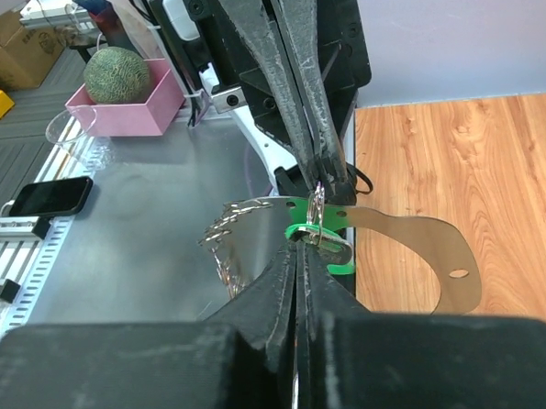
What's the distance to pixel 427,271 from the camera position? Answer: 486 mm
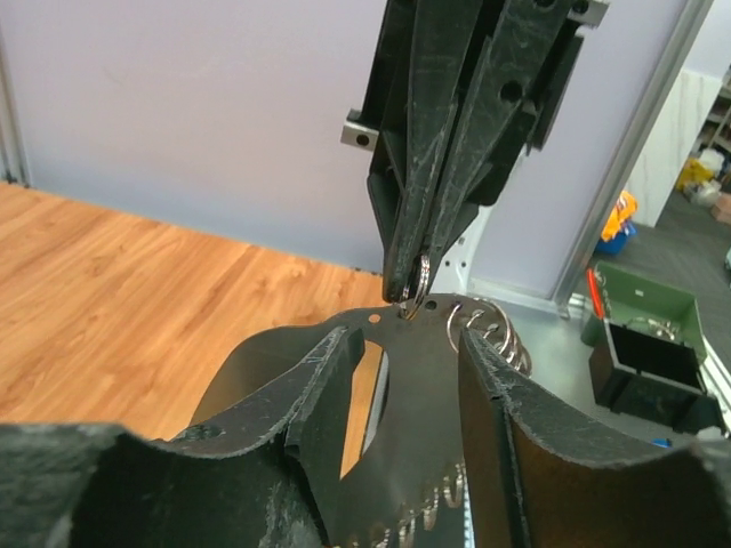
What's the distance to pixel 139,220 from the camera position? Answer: 869 mm
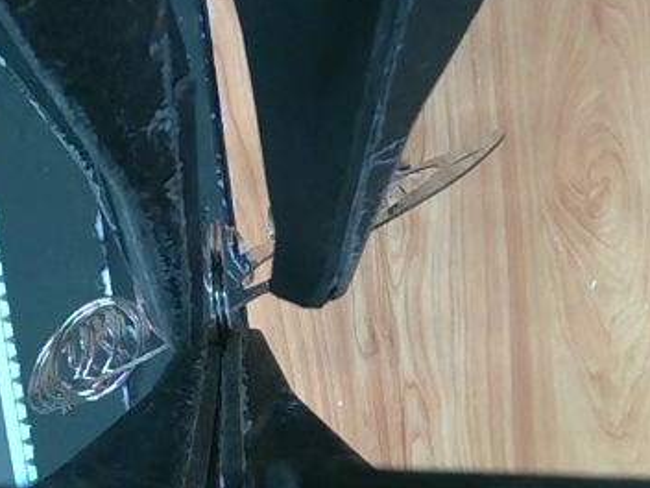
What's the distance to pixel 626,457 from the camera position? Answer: 389 mm
